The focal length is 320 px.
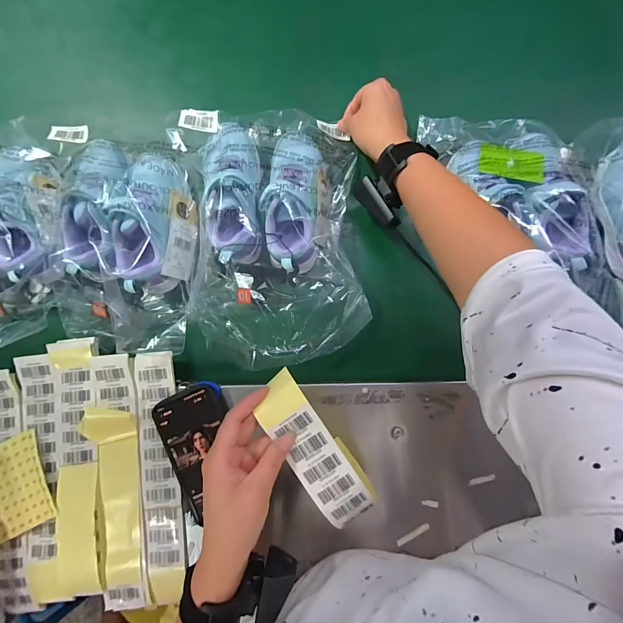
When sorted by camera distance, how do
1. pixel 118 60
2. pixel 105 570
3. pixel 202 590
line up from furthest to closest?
pixel 118 60
pixel 105 570
pixel 202 590

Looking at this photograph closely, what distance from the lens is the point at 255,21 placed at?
475mm

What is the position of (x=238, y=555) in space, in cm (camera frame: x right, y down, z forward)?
(-6.2, 20.7, 27.0)

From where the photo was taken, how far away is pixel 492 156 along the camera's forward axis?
0.402 meters

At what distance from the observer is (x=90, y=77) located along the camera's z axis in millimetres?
490

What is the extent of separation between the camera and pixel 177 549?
39.6 cm

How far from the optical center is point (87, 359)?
16.49 inches

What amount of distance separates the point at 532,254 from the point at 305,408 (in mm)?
236

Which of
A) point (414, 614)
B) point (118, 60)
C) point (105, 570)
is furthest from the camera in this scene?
point (118, 60)

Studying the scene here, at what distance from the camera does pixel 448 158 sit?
43.3 centimetres

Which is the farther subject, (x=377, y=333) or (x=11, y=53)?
(x=11, y=53)

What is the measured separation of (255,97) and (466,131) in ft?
1.073

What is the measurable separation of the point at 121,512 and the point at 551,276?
0.549m

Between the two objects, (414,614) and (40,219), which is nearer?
(414,614)

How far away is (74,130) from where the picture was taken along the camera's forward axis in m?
0.443

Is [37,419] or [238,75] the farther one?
[238,75]

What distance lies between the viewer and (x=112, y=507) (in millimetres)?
413

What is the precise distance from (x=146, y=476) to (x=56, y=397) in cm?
16.1

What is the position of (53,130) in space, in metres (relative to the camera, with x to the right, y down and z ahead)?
(-0.354, -0.249, 0.437)

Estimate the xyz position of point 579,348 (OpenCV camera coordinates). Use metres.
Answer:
(0.171, 0.024, 0.203)

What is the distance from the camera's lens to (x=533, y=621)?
0.597ft

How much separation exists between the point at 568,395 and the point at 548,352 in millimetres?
28

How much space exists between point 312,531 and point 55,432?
14.48 inches
